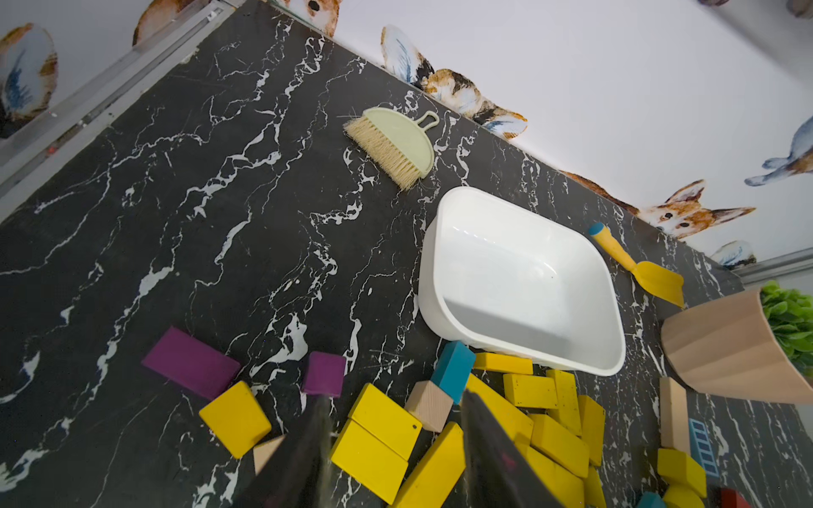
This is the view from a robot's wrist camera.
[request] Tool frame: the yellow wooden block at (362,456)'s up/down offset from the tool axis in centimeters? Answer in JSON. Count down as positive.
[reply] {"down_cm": 15.6}
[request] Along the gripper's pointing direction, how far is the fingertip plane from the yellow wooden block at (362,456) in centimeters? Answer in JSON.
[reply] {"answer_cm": 7.2}
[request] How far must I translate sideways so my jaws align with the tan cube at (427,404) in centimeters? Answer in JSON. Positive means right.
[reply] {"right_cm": 2.6}
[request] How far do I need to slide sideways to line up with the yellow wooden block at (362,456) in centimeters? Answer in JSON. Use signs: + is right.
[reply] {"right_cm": -2.8}
